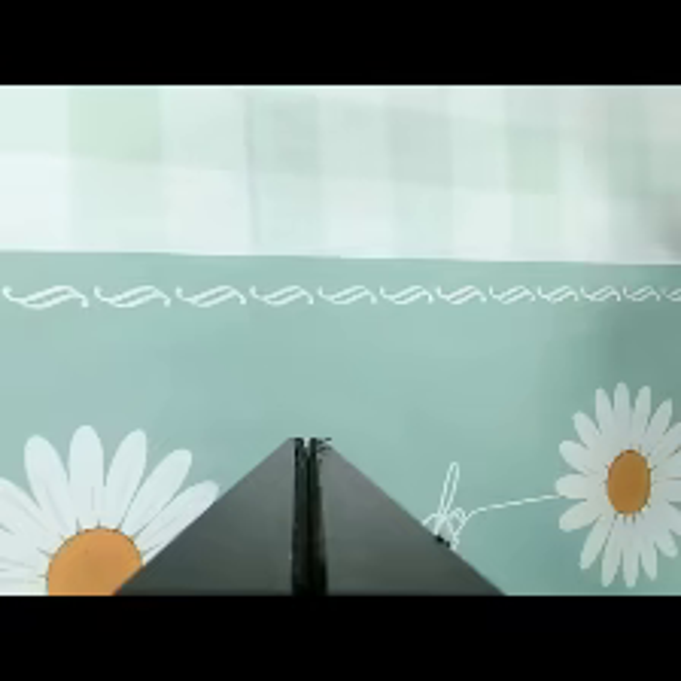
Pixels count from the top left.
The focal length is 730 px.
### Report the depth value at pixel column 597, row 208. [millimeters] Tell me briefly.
Roughly 432 millimetres from the viewpoint.

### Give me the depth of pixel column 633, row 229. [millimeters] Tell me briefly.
I'd say 445 millimetres.

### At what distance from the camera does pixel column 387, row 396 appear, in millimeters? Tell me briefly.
361 millimetres.

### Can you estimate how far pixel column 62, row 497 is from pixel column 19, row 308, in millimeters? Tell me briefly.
Approximately 76 millimetres.

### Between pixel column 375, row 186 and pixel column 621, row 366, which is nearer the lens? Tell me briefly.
Pixel column 375, row 186 is nearer.

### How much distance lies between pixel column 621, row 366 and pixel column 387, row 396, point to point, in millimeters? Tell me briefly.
Just about 165 millimetres.

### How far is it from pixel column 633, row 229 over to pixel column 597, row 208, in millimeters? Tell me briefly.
Roughly 32 millimetres.

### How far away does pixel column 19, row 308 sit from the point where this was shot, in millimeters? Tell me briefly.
Pixel column 19, row 308 sits about 286 millimetres away.

